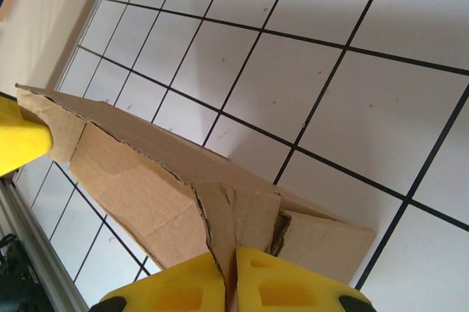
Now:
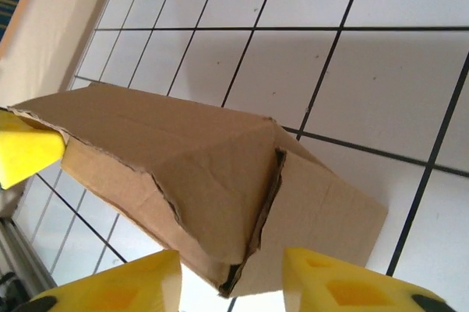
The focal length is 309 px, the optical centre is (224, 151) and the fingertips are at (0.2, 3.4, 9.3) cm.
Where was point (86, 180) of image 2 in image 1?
[94, 193]
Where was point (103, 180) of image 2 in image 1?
[113, 199]
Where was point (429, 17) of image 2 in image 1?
[432, 52]
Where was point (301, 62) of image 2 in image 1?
[303, 75]
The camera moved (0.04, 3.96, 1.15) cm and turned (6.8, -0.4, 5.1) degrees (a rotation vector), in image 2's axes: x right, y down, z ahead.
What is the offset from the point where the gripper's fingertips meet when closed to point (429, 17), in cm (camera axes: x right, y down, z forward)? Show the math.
In image 1: (432, 52)
Lens distortion: small
Without the rotation = (432, 52) rotated by (-6.8, 0.4, -5.1) degrees = (420, 73)
Parallax in y = 73 - 17 = 56 px
Pixels from centre = 73 - 151 = -78 px
Depth = (focal length * move down - pixels from centre * move ahead) / parallax = (309 * 3.96 - (-78) * 1.15) / 56 = (1223.64 - (-89.7)) / 56 = 1313.34 / 56 = 23.5 cm
Right of the camera: about 15.9 cm
Down from the camera: about -10.3 cm
Offset = (right, down, depth) - fingertips = (15.9, -10.3, 23.5) - (0.2, 3.4, 9.3) = (15.7, -13.7, 14.2) cm
Between the fingers? no
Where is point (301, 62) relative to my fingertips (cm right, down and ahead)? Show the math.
In image 1: (303, 75)
Lens distortion: small
Without the rotation = (303, 75) rotated by (-6.8, 0.4, -5.1) degrees = (298, 106)
Parallax in y = 106 - 62 = 44 px
Pixels from centre = 106 - 151 = -45 px
Depth = (focal length * move down - pixels from centre * move ahead) / parallax = (309 * 3.96 - (-45) * 1.15) / 44 = (1223.64 - (-51.75)) / 44 = 1275.39 / 44 = 29.0 cm
Right of the camera = (x - centre x) * depth / focal length = (301 - 224) * 29.0 / 309 = 7.2 cm
Down from the camera = (y - centre y) * depth / focal length = (62 - 151) * 29.0 / 309 = -8.4 cm
Offset = (right, down, depth) - fingertips = (7.2, -8.4, 29.0) - (0.2, 3.4, 9.3) = (7.0, -11.8, 19.7) cm
Between the fingers? no
